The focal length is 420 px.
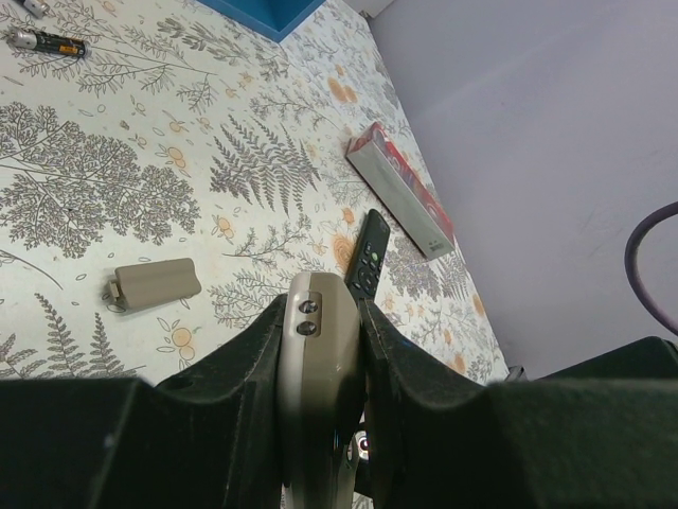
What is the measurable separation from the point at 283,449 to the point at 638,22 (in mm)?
798

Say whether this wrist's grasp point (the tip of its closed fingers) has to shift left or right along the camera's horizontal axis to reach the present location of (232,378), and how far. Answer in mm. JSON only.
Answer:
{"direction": "left", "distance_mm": 17}

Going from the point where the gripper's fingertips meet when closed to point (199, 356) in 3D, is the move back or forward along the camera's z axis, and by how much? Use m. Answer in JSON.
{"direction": "forward", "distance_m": 0.100}

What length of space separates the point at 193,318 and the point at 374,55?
0.671 meters

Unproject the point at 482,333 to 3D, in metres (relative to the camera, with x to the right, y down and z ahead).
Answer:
(0.242, 0.120, 0.662)

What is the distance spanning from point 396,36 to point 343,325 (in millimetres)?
860

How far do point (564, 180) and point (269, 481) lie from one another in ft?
2.390

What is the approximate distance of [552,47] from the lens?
673 mm

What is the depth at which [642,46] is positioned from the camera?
0.609 m

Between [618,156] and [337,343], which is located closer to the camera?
[337,343]

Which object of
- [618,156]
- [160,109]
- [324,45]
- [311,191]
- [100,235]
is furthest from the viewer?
[618,156]

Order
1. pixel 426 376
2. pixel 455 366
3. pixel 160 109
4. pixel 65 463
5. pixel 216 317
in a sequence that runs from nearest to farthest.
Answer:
pixel 65 463 < pixel 426 376 < pixel 216 317 < pixel 160 109 < pixel 455 366

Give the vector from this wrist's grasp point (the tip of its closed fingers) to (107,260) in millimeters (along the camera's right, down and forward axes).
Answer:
(-121, -17, 77)

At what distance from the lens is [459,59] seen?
0.757m

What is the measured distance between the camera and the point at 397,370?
0.083m

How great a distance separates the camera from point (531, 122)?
0.697 m

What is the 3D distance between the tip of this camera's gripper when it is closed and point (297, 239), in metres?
0.224

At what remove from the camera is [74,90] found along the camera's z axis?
24.9 centimetres

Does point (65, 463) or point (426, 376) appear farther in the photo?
point (426, 376)

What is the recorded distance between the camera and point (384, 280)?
0.467m

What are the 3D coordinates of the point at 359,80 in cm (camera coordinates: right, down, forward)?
(4.5, -27.9, 64.9)

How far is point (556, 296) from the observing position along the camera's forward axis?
694 mm

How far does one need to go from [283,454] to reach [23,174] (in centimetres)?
20.1

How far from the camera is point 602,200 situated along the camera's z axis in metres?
0.649

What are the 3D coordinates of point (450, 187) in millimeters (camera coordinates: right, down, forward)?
(226, -134, 780)

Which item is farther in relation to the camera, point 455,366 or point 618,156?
point 618,156

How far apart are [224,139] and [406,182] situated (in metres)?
0.255
